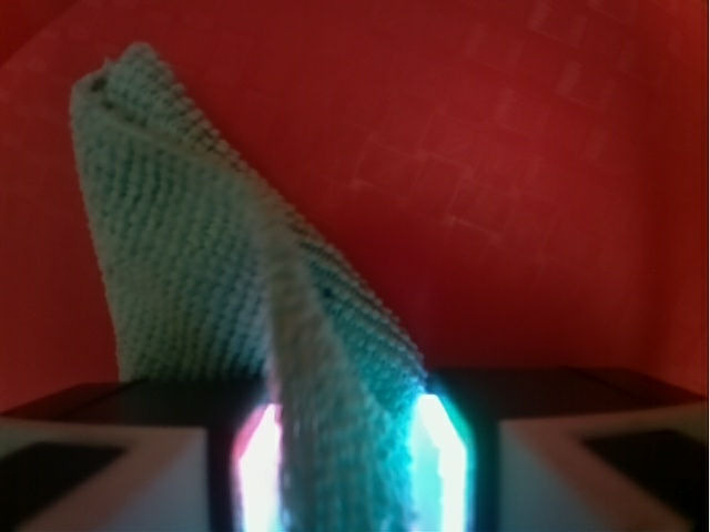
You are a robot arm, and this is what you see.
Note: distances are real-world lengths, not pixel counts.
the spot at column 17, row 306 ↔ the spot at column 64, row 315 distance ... 0.013m.
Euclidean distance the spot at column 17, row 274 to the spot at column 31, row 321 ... 0.011m.
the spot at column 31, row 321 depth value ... 0.074m.
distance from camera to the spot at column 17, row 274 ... 0.073m.
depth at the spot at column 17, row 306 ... 0.073m.
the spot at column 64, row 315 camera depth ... 0.072m.
